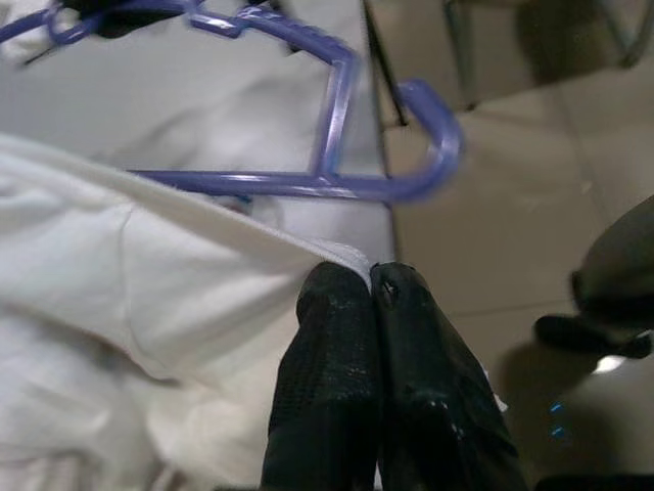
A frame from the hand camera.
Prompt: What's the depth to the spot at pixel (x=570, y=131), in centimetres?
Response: 92.6 cm

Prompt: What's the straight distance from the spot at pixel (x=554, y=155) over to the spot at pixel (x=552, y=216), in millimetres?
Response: 148 mm

